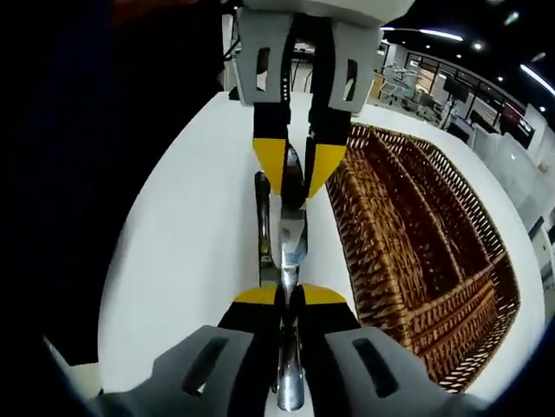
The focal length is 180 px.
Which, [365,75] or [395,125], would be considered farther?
[395,125]

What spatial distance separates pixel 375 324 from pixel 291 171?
0.132 meters

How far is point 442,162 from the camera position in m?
0.252

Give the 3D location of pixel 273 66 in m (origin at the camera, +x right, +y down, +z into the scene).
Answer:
(-0.008, -0.077, 0.083)

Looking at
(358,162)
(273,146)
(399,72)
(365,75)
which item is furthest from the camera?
(399,72)

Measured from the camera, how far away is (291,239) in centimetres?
12.6

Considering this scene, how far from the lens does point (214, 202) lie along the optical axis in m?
0.191

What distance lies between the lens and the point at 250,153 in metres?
0.259

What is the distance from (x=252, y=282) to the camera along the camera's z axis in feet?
0.464

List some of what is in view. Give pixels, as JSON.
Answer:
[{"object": "tray", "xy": [450, 303]}]

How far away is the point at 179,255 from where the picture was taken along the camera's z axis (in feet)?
0.475

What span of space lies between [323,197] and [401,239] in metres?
0.104

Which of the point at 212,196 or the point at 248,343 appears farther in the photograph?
the point at 212,196

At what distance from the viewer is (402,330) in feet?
0.234

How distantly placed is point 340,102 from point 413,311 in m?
0.135

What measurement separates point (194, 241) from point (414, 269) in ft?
0.727

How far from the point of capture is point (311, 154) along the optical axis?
11.4 centimetres

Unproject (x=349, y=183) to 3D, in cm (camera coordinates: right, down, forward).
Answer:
(5.6, -1.7, 15.8)
